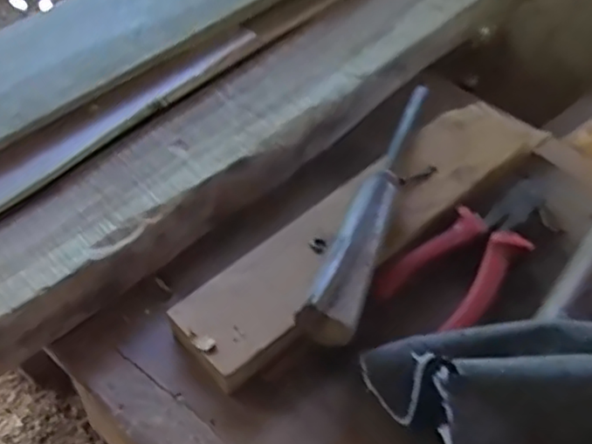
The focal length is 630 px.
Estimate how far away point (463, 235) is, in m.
0.40
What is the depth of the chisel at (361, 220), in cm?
39.3
